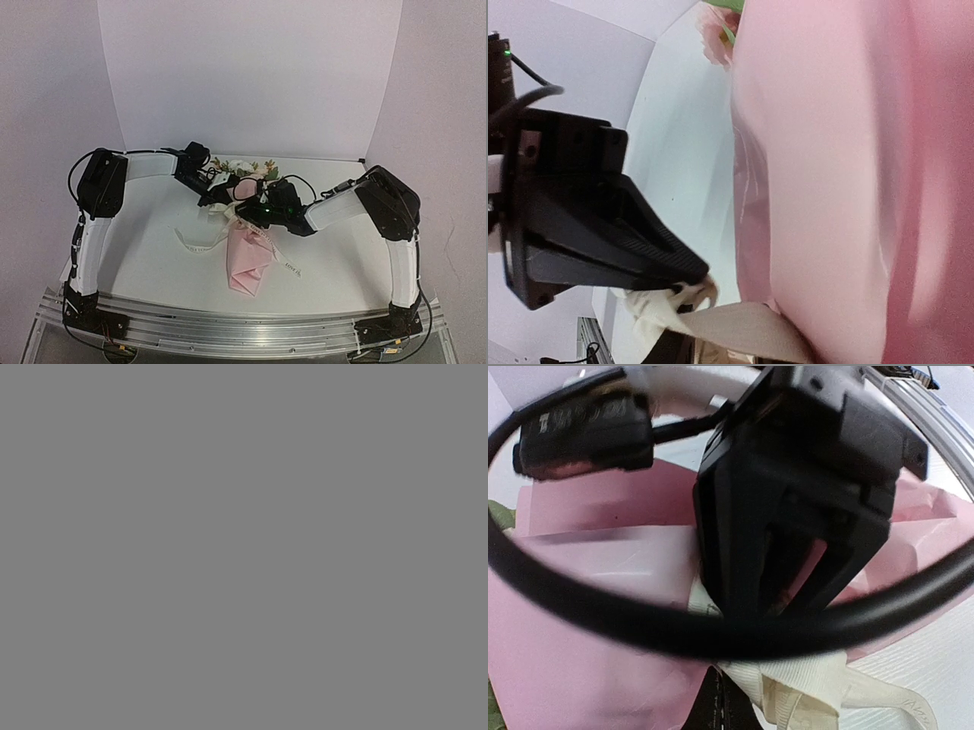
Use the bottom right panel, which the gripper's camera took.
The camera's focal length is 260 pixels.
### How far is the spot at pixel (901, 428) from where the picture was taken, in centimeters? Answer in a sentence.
Looking through the camera, the spot at pixel (901, 428) is about 6.0cm away.

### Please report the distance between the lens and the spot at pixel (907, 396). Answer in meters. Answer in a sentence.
The range from the camera to the spot at pixel (907, 396) is 0.291m.

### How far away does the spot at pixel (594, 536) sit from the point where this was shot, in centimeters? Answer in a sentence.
The distance from the camera to the spot at pixel (594, 536) is 9.4cm.

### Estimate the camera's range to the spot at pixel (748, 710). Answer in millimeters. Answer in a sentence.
The camera is separated from the spot at pixel (748, 710) by 63mm.

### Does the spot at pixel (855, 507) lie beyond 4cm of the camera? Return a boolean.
True

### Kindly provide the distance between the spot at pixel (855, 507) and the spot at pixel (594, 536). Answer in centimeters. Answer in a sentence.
The estimated distance from the spot at pixel (594, 536) to the spot at pixel (855, 507) is 9.5cm.

